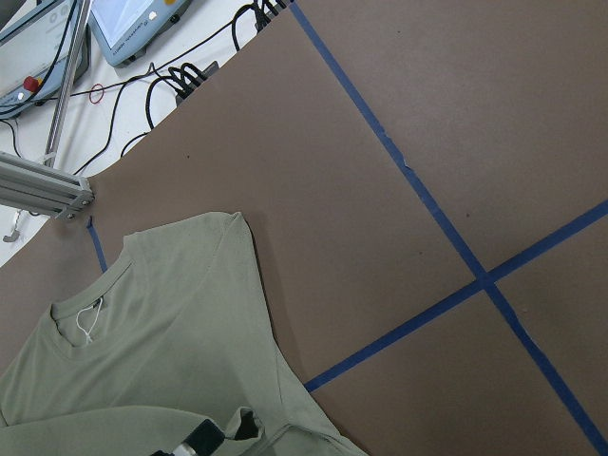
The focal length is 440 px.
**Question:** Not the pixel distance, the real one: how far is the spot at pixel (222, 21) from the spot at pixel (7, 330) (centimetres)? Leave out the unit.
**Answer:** 59.4

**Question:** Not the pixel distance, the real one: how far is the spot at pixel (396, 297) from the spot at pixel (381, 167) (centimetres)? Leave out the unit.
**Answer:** 13.2

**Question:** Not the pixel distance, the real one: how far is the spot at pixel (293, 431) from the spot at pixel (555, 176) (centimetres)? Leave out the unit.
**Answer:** 33.1

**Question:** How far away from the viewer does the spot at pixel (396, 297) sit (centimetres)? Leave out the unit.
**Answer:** 41.6

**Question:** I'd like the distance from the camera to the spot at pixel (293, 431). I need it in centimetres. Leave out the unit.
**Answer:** 41.8

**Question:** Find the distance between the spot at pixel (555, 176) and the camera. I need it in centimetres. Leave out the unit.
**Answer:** 37.7

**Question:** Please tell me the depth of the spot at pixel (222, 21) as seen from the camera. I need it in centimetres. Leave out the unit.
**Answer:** 73.2

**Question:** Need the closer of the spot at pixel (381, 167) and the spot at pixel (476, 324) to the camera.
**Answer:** spot at pixel (476, 324)

